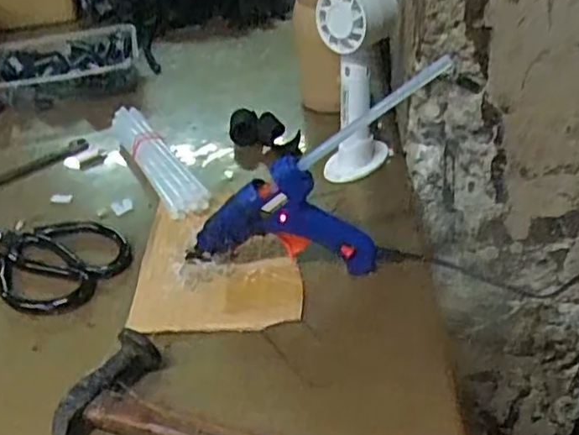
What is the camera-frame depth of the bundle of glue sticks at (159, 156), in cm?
61.3
